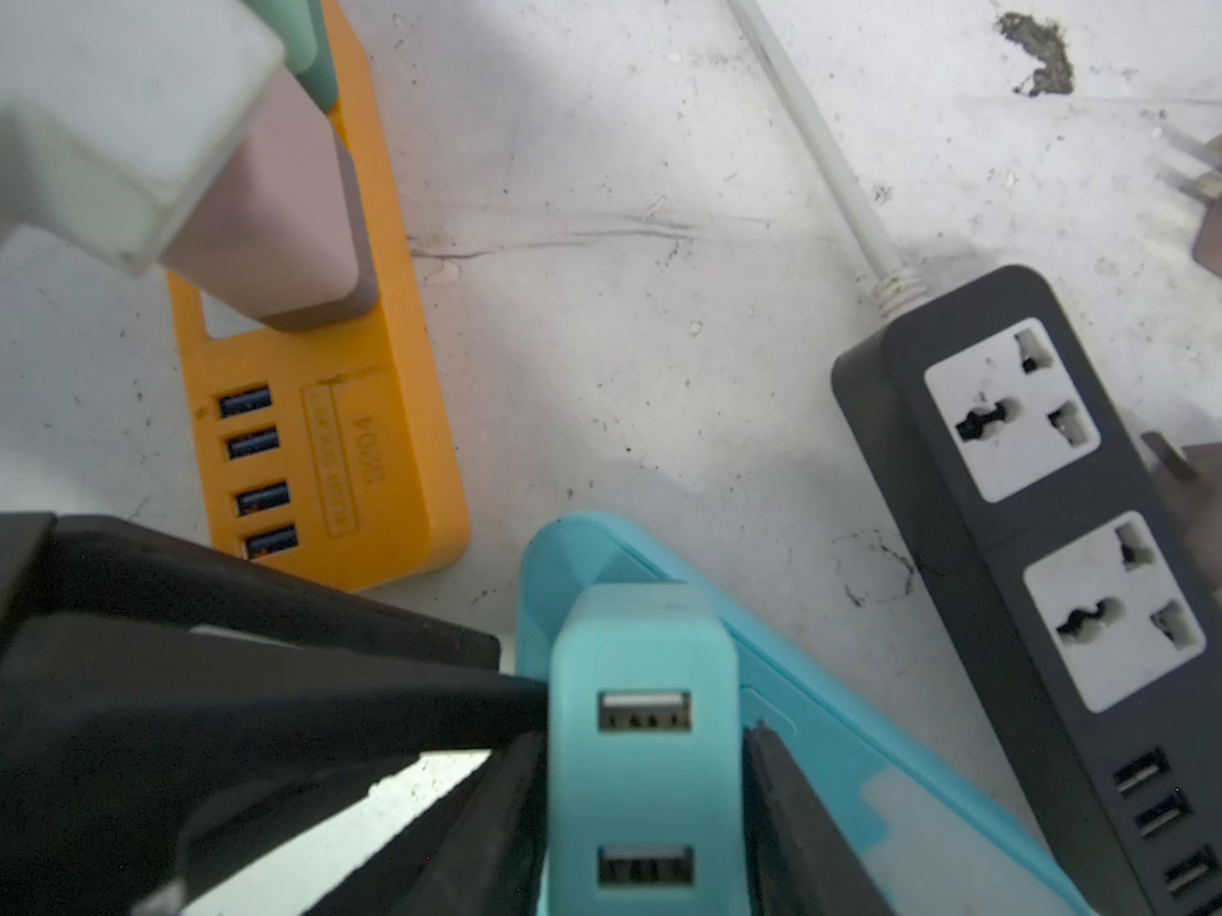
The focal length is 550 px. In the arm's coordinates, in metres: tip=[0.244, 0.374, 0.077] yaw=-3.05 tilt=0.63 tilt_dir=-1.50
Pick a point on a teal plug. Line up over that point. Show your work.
Teal plug: pixel (642, 786)
Where the gripper would land: (632, 760)
Error right in the picture ≈ 0.002 m
Error up in the picture ≈ 0.006 m, after correcting for the viewing angle (in raw pixels, the point is below the landing spot)
Picture right, in the arm's axes = (cos(yaw), sin(yaw)) = (cos(-3.05), sin(-3.05)) = (-0.996, -0.091)
Picture up, in the arm's axes = (-sin(yaw), cos(yaw)) = (0.091, -0.996)
Move = error right × picture right + error up × picture up = 0.002 × (-0.996, -0.091) + 0.006 × (0.091, -0.996) = (-0.001, -0.006) m
Goal = tip + move = (0.244, 0.374) + (-0.001, -0.006) = (0.243, 0.368) m
Distance to move = √((-0.001)² + (-0.006)²) = 0.006 m
Already lined up (within 0.02 m)? 0.006 < 0.02, so yes
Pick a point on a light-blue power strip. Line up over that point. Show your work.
Light-blue power strip: pixel (842, 786)
Where the gripper would land: (632, 760)
Error right in the picture ≈ 0.043 m
Error up in the picture ≈ -0.011 m
Picture right, in the arm's axes = (cos(yaw), sin(yaw)) = (cos(-3.05), sin(-3.05)) = (-0.996, -0.091)
Picture up, in the arm's axes = (-sin(yaw), cos(yaw)) = (0.091, -0.996)
Move = error right × picture right + error up × picture up = 0.043 × (-0.996, -0.091) + (-0.011) × (0.091, -0.996) = (-0.044, 0.007) m
Goal = tip + move = (0.244, 0.374) + (-0.044, 0.007) = (0.200, 0.381) m
Distance to move = √((-0.044)² + 0.007²) = 0.045 m
Already lined up (within 0.02 m)? 0.045 ≥ 0.02, so no
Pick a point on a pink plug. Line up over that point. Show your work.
Pink plug: pixel (270, 226)
Where the gripper would land: (632, 760)
Error right in the picture ≈ -0.062 m
Error up in the picture ≈ 0.085 m
Picture right, in the arm's axes = (cos(yaw), sin(yaw)) = (cos(-3.05), sin(-3.05)) = (-0.996, -0.091)
Picture up, in the arm's axes = (-sin(yaw), cos(yaw)) = (0.091, -0.996)
Move = error right × picture right + error up × picture up = -0.062 × (-0.996, -0.091) + 0.085 × (0.091, -0.996) = (0.069, -0.079) m
Goal = tip + move = (0.244, 0.374) + (0.069, -0.079) = (0.313, 0.295) m
Distance to move = √(0.069² + (-0.079)²) = 0.105 m
Already lined up (within 0.02 m)? 0.105 ≥ 0.02, so no
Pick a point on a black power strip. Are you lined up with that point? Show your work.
Black power strip: pixel (1055, 565)
Where the gripper would land: (632, 760)
Error right in the picture ≈ 0.101 m
Error up in the picture ≈ 0.029 m
Picture right, in the arm's axes = (cos(yaw), sin(yaw)) = (cos(-3.05), sin(-3.05)) = (-0.996, -0.091)
Picture up, in the arm's axes = (-sin(yaw), cos(yaw)) = (0.091, -0.996)
Move = error right × picture right + error up × picture up = 0.101 × (-0.996, -0.091) + 0.029 × (0.091, -0.996) = (-0.098, -0.038) m
Goal = tip + move = (0.244, 0.374) + (-0.098, -0.038) = (0.146, 0.336) m
Distance to move = √((-0.098)² + (-0.038)²) = 0.105 m
Lined up (within 0.02 m)? 0.105 ≥ 0.02, so no
